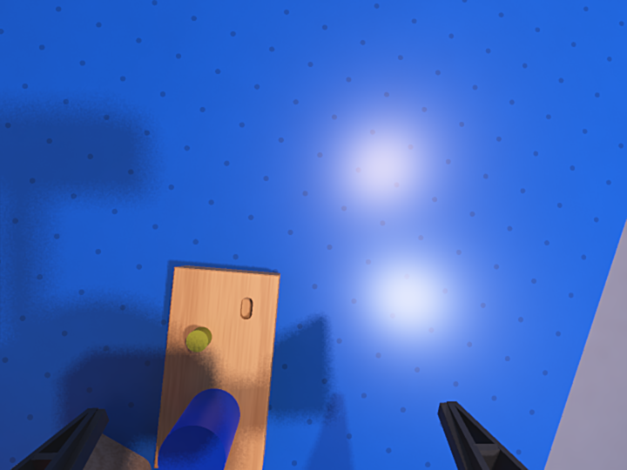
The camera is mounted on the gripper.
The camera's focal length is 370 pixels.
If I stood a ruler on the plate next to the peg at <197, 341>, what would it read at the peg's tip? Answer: ~0.3 in.
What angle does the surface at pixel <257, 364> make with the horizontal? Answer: ~0°.
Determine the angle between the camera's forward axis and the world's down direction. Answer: ~4°.
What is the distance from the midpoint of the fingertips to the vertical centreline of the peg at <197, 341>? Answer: ~1.4 in.
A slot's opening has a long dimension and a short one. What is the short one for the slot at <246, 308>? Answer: ~0.2 in.
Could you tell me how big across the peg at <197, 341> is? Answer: ~0.4 in.
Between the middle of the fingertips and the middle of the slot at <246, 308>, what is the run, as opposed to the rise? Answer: ~1.0 in.
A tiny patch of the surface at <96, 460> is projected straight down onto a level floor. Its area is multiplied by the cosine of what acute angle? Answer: ~90°.
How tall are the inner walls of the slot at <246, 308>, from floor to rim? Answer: ~0.2 in.
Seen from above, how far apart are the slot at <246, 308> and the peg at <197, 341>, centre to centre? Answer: ~0.9 in.
